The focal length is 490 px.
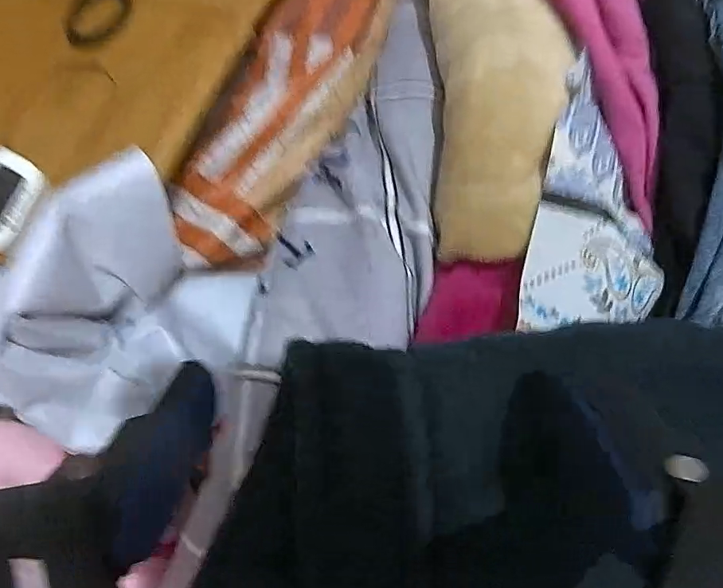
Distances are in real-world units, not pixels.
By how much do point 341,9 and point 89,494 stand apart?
0.946 ft

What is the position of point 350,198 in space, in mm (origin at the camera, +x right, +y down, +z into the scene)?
(-5, -43, 221)

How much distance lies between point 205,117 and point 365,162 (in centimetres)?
8.0

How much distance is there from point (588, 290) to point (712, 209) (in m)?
0.068

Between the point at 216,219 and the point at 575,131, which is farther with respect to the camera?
the point at 216,219

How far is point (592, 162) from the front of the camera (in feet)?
0.590

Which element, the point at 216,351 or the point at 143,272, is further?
the point at 216,351

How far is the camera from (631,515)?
5.6cm

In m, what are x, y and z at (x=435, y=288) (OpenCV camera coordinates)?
(0.030, -0.002, 0.200)

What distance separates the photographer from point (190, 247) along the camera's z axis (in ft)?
0.759

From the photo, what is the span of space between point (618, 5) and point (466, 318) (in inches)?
6.84

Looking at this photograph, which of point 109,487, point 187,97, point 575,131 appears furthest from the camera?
point 187,97

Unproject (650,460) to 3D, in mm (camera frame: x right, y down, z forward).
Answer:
(44, 27, 63)

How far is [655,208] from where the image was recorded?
0.186 meters

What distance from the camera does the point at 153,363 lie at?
0.651ft

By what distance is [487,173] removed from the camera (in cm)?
18.4

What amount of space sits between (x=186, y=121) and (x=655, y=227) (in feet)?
0.704

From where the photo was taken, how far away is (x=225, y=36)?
21.5 centimetres

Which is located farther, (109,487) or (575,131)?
(575,131)

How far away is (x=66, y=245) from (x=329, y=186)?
0.407ft

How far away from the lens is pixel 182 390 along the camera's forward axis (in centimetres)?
10.4

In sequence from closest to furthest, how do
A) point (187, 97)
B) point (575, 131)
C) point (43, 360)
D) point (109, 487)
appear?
point (109, 487) → point (43, 360) → point (575, 131) → point (187, 97)

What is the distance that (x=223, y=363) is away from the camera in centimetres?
21.6
